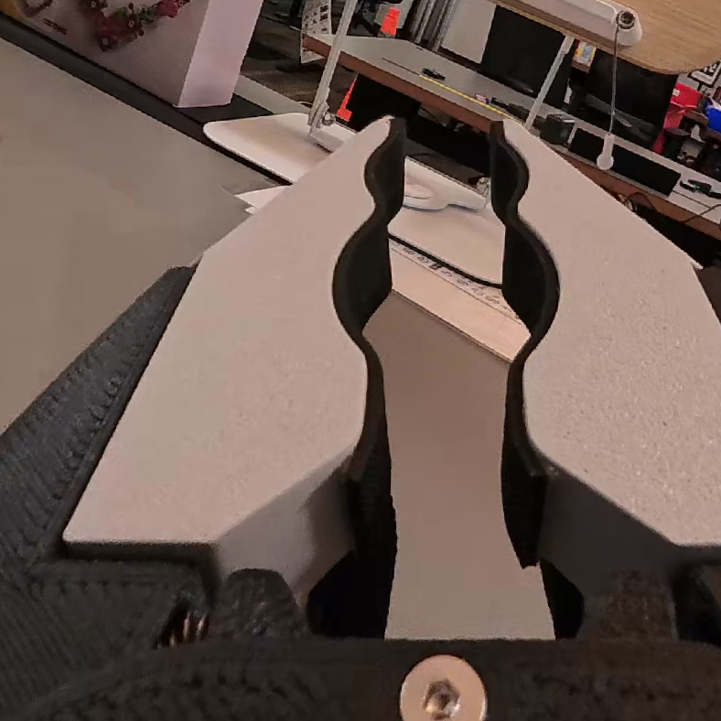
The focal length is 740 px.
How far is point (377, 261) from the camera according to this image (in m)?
0.108

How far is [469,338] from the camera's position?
0.356 metres

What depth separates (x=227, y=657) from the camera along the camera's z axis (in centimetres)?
6.0

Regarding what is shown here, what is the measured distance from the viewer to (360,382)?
0.083 m

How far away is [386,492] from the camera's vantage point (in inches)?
9.51

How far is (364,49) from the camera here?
1811mm

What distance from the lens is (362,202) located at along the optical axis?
10.7 centimetres
